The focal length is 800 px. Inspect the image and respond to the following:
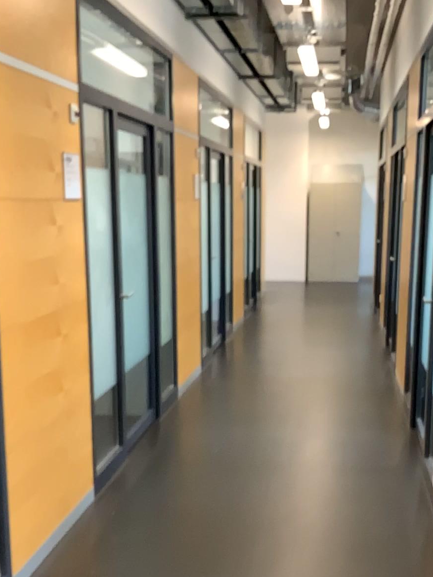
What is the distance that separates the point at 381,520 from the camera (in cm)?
384

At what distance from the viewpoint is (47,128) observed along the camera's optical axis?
140 inches

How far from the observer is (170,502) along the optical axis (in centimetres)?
411

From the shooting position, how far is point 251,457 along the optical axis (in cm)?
481

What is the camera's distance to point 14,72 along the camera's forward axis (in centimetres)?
322

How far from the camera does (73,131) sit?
150 inches

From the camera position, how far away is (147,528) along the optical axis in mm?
3793

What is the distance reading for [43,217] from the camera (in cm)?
353

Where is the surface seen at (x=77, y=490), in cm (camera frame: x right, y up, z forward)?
(-69, -101, 393)

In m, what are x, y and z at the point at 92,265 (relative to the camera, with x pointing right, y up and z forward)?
(-0.67, 0.12, 4.39)

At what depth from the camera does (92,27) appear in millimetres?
4645

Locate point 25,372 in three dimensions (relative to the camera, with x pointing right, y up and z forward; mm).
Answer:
(-794, -353, 3356)
